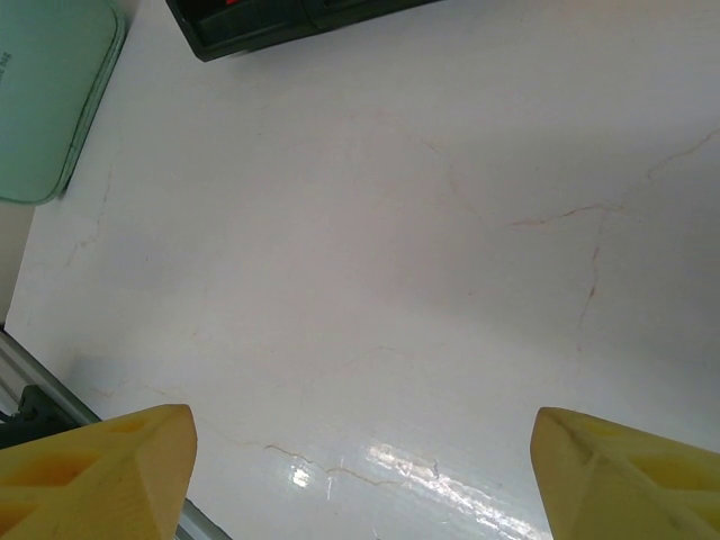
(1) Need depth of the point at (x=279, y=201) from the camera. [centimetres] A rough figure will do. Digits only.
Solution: 29
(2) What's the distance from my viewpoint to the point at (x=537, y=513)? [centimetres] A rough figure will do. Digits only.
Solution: 17
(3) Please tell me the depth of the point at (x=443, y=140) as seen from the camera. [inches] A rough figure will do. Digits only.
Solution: 9
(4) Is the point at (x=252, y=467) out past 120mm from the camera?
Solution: Yes.
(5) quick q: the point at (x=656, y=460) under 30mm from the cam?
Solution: No.
